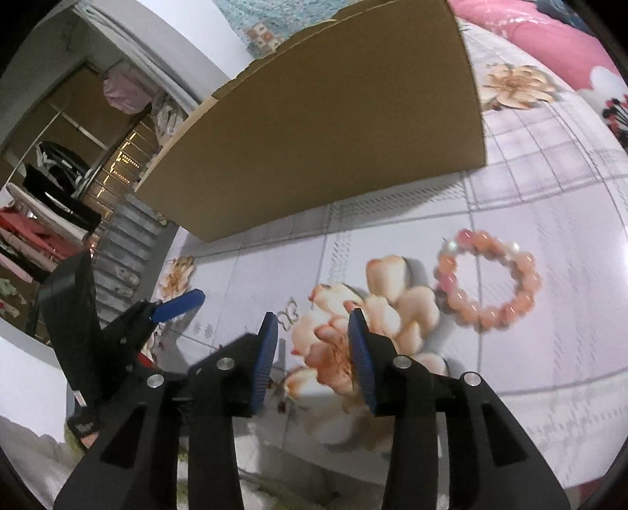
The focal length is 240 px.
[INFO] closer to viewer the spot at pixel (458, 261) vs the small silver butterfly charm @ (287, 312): The spot at pixel (458, 261).
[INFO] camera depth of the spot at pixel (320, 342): 5 in.
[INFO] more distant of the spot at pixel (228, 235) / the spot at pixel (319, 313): The spot at pixel (228, 235).
